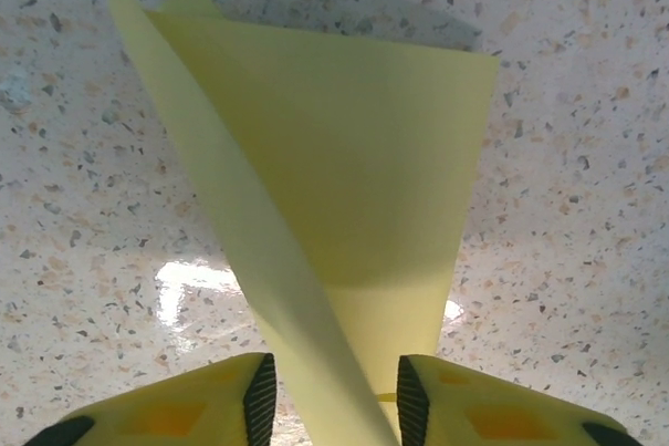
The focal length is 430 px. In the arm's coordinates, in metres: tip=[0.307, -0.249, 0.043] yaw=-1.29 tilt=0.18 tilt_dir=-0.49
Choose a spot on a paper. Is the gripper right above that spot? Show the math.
Paper: at (328, 148)
Going straight down, the gripper lands at: (323, 300)
Error right in the image ≈ 0.002 m
Error up in the image ≈ 0.043 m
Image right, in the arm's axes = (cos(yaw), sin(yaw)) = (cos(-1.29), sin(-1.29)) = (0.277, -0.961)
Image up, in the arm's axes = (-sin(yaw), cos(yaw)) = (0.961, 0.277)
Move = error right · image right + error up · image up = 0.002 · (0.277, -0.961) + 0.043 · (0.961, 0.277) = (0.042, 0.010) m
New position = tip + move = (0.307, -0.249) + (0.042, 0.010) = (0.349, -0.239) m
Length of the move = √(0.042² + 0.010²) = 0.043 m
Lined up (within 0.02 m)? 0.043 ≥ 0.02, so no
